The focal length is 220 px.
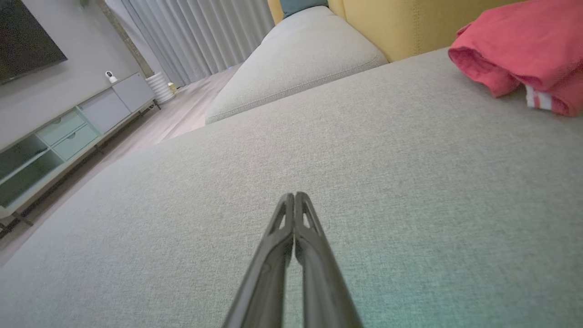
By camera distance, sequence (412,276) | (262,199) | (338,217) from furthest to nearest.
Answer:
(262,199) → (338,217) → (412,276)

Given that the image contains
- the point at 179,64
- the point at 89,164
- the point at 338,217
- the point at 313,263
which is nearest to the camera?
the point at 313,263

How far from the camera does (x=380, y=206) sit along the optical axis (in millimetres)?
166

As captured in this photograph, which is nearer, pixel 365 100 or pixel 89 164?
pixel 365 100

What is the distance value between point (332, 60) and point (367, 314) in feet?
2.040

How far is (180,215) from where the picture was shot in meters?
0.244

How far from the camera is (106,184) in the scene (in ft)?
1.354

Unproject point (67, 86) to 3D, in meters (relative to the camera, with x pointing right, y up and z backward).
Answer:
(-2.278, 0.969, -2.164)

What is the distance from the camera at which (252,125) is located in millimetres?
350

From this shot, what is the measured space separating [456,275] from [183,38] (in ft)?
14.120

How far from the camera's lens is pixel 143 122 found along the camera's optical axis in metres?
2.728

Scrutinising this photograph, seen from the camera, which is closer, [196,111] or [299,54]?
[299,54]

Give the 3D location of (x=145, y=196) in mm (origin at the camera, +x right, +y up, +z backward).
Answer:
(-202, -19, -307)

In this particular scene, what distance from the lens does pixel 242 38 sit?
130.51 inches

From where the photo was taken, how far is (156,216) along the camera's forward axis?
0.260m

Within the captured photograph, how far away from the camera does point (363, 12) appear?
2.641 feet

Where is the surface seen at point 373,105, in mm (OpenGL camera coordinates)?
(95, 90, -263)

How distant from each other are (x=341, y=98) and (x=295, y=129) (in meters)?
0.084

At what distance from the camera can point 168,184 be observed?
304 mm

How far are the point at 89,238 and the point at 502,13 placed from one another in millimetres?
543

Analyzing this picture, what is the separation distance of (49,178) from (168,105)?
1.671m

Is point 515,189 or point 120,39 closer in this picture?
point 515,189

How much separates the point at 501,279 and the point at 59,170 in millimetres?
2594
